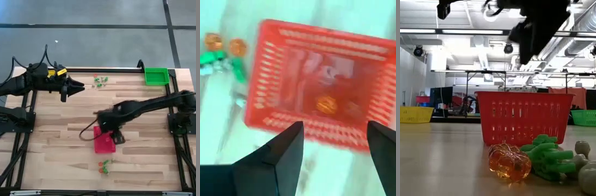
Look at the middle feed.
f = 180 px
I'm wondering whether the orange trinket @ column 326, row 104 is less wide than 6cm.
Answer: Yes.
